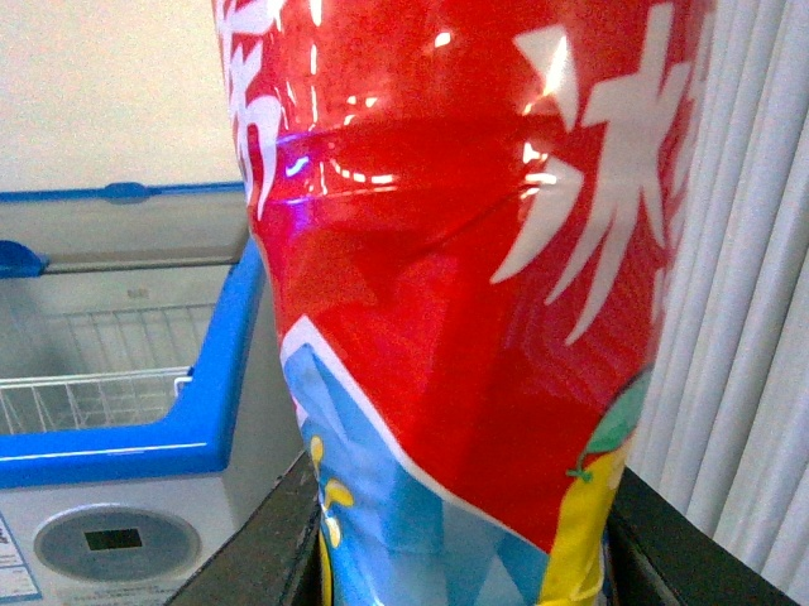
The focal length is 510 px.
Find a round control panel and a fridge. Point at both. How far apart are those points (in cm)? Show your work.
Round control panel: pixel (114, 539), depth ≈ 37.6 cm
Fridge: pixel (125, 429), depth ≈ 36.2 cm
Gap across the image ≈ 8.8 cm
Depth gap = 37.6 - 36.2 = 1.4 cm
Straight-line distance = √(gap across the image² + depth gap²) = √(8.8² + 1.4²) = 8.9 cm
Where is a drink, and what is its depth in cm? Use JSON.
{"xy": [469, 278], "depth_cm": 5.5}
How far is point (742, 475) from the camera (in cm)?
42.7
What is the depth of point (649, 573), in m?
0.06
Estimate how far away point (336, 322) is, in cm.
6.1
